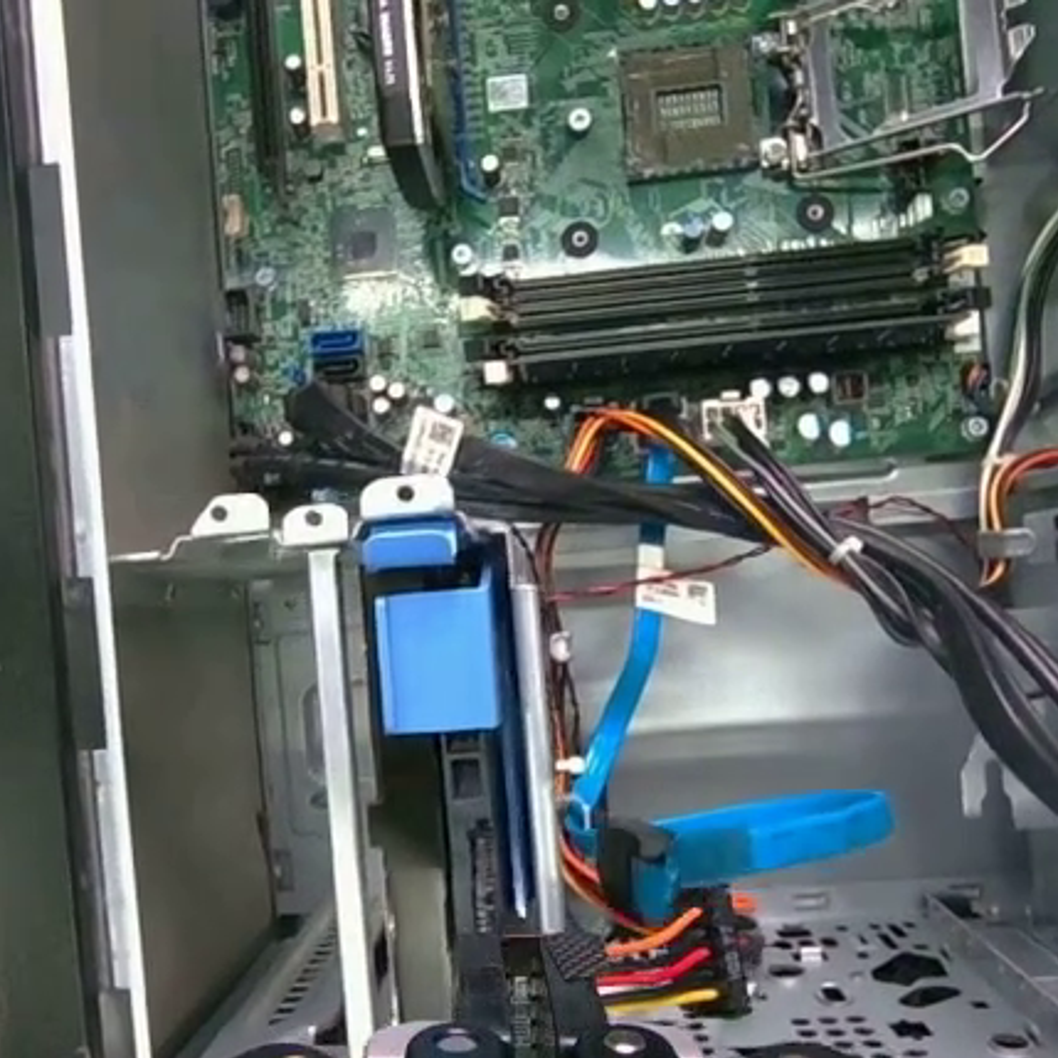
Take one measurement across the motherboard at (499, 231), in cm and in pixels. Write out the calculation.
True span ≈ 24.4 cm
Edges: (220, 231), (977, 231)
Apparent span = 977 - 220 = 757 px
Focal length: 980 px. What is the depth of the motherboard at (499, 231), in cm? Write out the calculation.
Distance = focal length · true span / apparent span = 980 · 24.4 / 757 = 31.6 cm
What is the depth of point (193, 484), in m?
0.28
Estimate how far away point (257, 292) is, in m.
0.33
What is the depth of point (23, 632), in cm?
17.4
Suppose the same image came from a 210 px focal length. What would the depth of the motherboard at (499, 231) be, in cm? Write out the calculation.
Distance = focal length · true span / apparent span = 210 · 24.4 / 757 = 6.8 cm
